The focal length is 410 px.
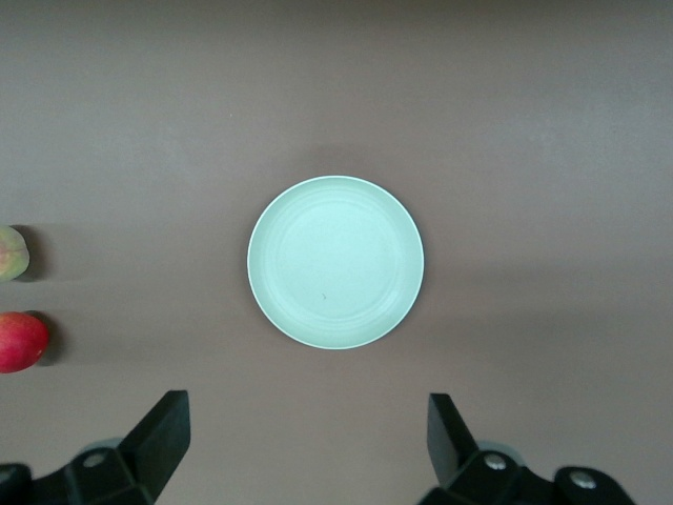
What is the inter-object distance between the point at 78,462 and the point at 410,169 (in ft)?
1.58

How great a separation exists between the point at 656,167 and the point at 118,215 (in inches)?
27.93

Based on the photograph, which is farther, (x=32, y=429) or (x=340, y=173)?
(x=32, y=429)

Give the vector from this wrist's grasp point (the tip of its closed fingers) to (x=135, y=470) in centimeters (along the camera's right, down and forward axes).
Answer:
(-4.6, 0.1, -5.1)

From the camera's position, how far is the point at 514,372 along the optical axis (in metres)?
0.56

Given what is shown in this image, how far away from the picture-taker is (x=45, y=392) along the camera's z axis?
57.4 centimetres

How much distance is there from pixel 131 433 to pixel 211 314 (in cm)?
45.3

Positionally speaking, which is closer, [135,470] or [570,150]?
[135,470]

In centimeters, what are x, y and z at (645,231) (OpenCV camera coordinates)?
(40.4, -2.9, 53.2)

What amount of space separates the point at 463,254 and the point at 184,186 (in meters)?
0.38

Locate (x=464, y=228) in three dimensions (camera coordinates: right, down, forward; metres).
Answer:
(0.165, -0.033, 0.536)

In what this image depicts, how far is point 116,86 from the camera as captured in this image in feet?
1.71

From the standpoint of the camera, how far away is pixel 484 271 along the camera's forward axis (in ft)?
1.78

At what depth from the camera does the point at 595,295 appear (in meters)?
0.54

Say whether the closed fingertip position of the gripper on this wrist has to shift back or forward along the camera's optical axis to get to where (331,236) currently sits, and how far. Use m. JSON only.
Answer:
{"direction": "forward", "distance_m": 0.369}

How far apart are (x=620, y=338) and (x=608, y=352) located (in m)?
0.03

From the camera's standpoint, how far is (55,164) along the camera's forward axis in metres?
0.53

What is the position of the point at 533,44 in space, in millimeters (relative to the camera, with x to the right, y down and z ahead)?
(244, -263, 505)

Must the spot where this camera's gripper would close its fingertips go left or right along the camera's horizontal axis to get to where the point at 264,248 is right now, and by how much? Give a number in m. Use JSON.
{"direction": "left", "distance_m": 0.086}

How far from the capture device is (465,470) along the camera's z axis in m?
0.10

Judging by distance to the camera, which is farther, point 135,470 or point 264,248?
point 264,248

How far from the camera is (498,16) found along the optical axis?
0.50 meters

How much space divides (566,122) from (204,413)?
2.052ft

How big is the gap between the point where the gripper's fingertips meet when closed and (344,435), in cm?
45.5

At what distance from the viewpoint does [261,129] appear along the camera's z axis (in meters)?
0.52

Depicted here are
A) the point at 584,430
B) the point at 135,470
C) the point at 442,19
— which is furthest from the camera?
the point at 584,430

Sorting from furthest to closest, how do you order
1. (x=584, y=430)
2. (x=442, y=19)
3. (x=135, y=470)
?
(x=584, y=430) → (x=442, y=19) → (x=135, y=470)
